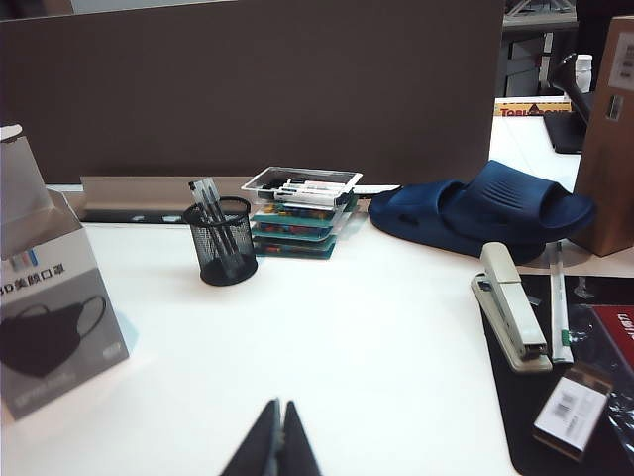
[INFO] the spot at 81,350 depth: 480 mm
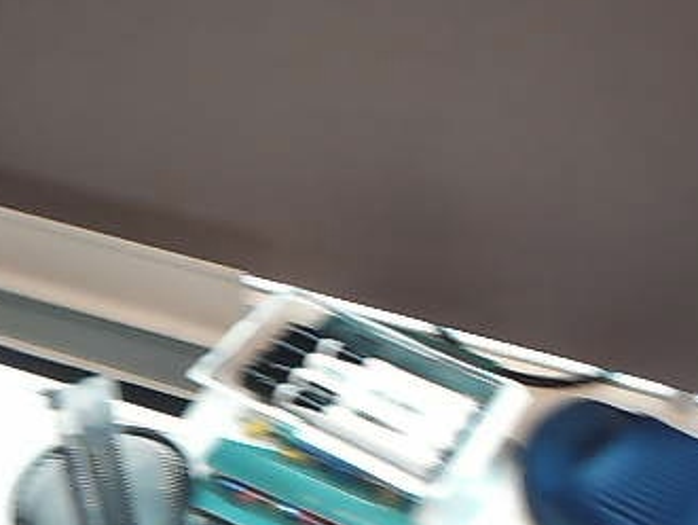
[INFO] the spot at 506,142 depth: 588 mm
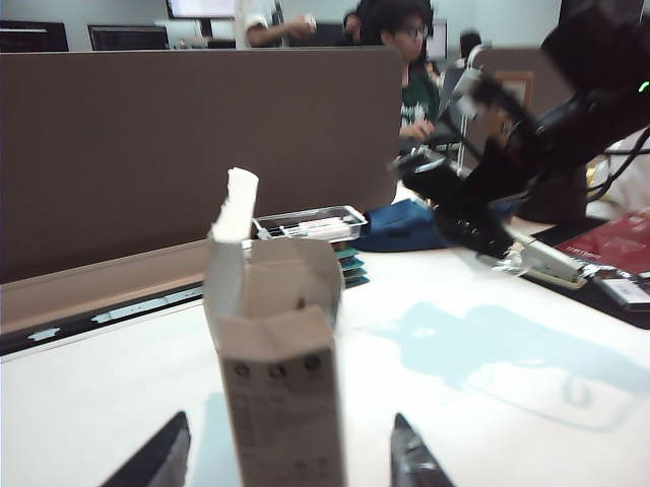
[INFO] the spot at 266,279 depth: 410 mm
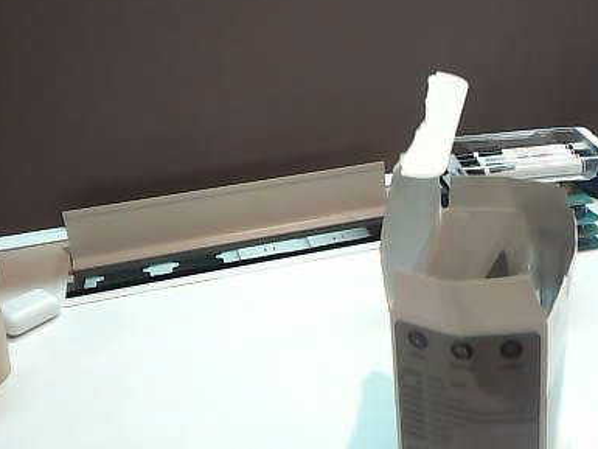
[INFO] the spot at 187,238 depth: 819 mm
